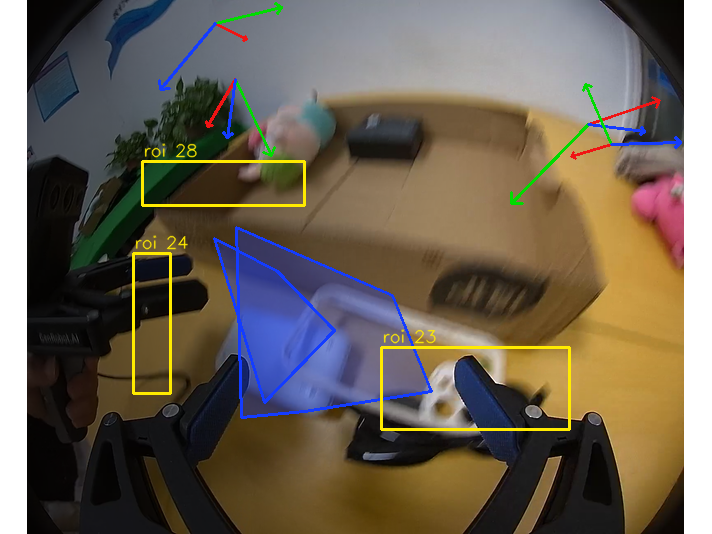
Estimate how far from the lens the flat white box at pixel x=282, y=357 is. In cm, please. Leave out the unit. 16.2
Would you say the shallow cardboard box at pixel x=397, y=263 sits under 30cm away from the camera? yep
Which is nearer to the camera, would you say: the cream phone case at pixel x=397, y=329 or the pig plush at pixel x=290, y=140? cream phone case
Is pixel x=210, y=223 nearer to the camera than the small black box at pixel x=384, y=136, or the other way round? pixel x=210, y=223
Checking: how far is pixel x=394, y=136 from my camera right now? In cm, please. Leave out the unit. 30.0
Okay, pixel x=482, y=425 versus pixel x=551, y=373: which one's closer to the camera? pixel x=482, y=425
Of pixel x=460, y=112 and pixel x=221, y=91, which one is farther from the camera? pixel x=221, y=91
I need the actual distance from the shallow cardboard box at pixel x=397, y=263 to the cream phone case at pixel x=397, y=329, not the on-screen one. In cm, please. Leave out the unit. 7.2
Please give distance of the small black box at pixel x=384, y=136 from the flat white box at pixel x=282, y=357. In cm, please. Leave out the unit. 30.8
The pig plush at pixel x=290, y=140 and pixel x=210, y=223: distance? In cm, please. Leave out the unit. 18.2
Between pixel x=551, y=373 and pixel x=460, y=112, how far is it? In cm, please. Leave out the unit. 37.9
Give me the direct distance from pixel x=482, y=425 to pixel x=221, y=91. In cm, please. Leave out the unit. 141.4
